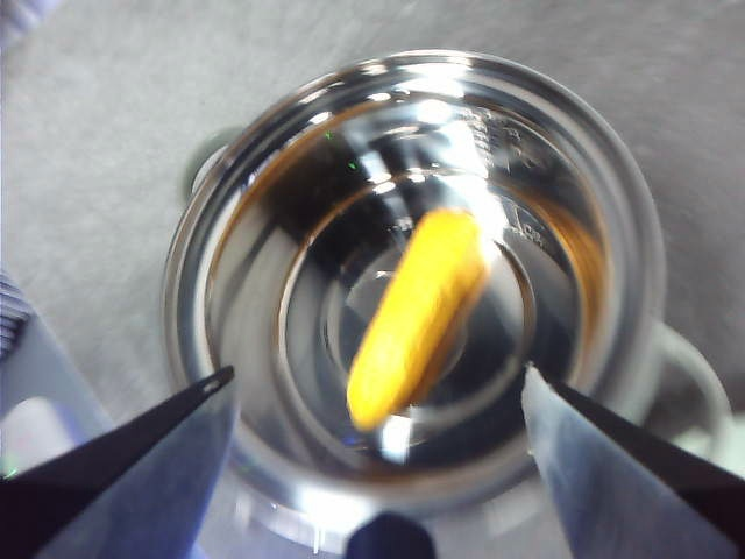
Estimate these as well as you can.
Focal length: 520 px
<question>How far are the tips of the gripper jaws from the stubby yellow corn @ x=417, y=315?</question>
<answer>I estimate 14.7 centimeters.</answer>
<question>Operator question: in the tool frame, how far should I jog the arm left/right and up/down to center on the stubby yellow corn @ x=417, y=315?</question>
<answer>Go 1.9 centimeters right and 4.7 centimeters down.</answer>
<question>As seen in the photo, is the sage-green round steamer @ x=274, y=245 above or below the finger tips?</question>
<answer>The sage-green round steamer @ x=274, y=245 appears above the finger tips in the photo.</answer>
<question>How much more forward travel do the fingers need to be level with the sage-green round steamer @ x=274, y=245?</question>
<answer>About 19.9 centimeters, forward only.</answer>
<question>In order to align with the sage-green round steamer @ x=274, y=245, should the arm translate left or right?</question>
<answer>The sage-green round steamer @ x=274, y=245? left.</answer>
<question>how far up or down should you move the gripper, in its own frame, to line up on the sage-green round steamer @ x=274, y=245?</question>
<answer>It's 2.8 centimeters down.</answer>
